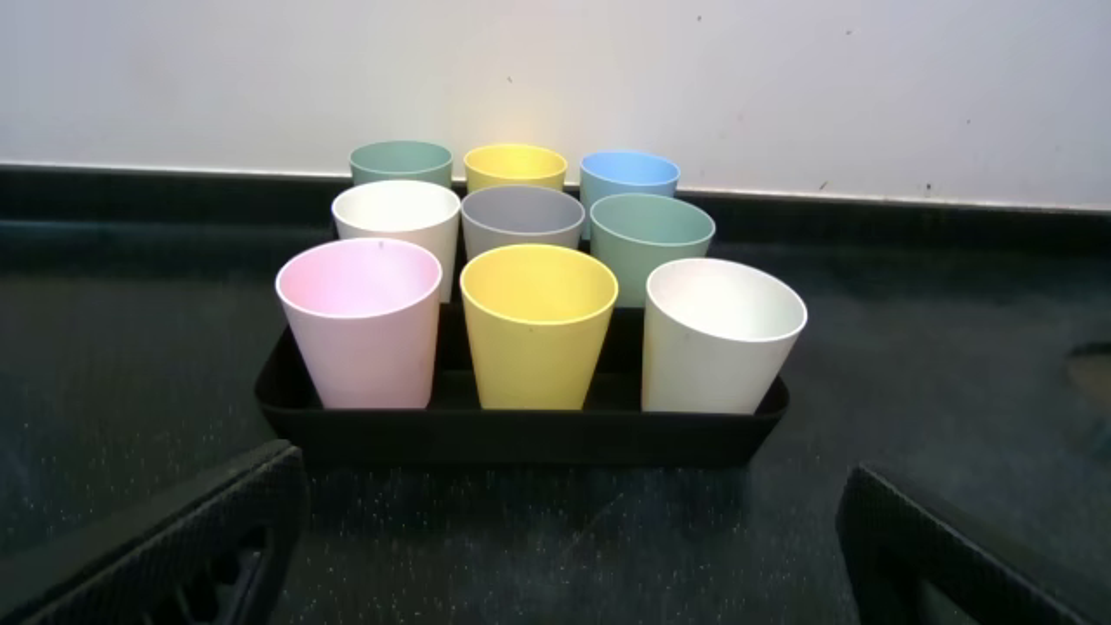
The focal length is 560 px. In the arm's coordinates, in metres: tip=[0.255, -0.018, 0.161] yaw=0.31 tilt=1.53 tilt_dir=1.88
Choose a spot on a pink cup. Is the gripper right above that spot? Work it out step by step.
Pink cup: pixel (361, 322)
Going straight down, the gripper lands: below the picture
Error right in the picture ≈ -0.083 m
Error up in the picture ≈ 0.132 m
Picture right, in the arm's axes = (cos(yaw), sin(yaw)) = (cos(0.31), sin(0.31)) = (0.952, 0.305)
Picture up, in the arm's axes = (-sin(yaw), cos(yaw)) = (-0.305, 0.952)
Move = error right × picture right + error up × picture up = -0.083 × (0.952, 0.305) + 0.132 × (-0.305, 0.952) = (-0.119, 0.100) m
Goal = tip + move = (0.255, -0.018) + (-0.119, 0.100) = (0.136, 0.082) m
Length of the move = √((-0.119)² + 0.100²) = 0.155 m
Lined up (within 0.02 m)? 0.155 ≥ 0.02, so no
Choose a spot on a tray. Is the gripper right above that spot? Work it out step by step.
Tray: pixel (519, 426)
Going straight down, the gripper lands: below the picture
Error right in the picture ≈ -0.014 m
Error up in the picture ≈ 0.140 m
Picture right, in the arm's axes = (cos(yaw), sin(yaw)) = (cos(0.31), sin(0.31)) = (0.952, 0.305)
Picture up, in the arm's axes = (-sin(yaw), cos(yaw)) = (-0.305, 0.952)
Move = error right × picture right + error up × picture up = -0.014 × (0.952, 0.305) + 0.140 × (-0.305, 0.952) = (-0.056, 0.129) m
Goal = tip + move = (0.255, -0.018) + (-0.056, 0.129) = (0.199, 0.111) m
Length of the move = √((-0.056)² + 0.129²) = 0.141 m
Lined up (within 0.02 m)? 0.141 ≥ 0.02, so no
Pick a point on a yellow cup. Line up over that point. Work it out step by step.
Yellow cup: pixel (537, 325)
Going straight down, the gripper lands: below the picture
Error right in the picture ≈ -0.009 m
Error up in the picture ≈ 0.143 m
Picture right, in the arm's axes = (cos(yaw), sin(yaw)) = (cos(0.31), sin(0.31)) = (0.952, 0.305)
Picture up, in the arm's axes = (-sin(yaw), cos(yaw)) = (-0.305, 0.952)
Move = error right × picture right + error up × picture up = -0.009 × (0.952, 0.305) + 0.143 × (-0.305, 0.952) = (-0.052, 0.133) m
Goal = tip + move = (0.255, -0.018) + (-0.052, 0.133) = (0.203, 0.115) m
Length of the move = √((-0.052)² + 0.133²) = 0.143 m
Lined up before moving (within 0.02 m)? 0.143 ≥ 0.02, so no
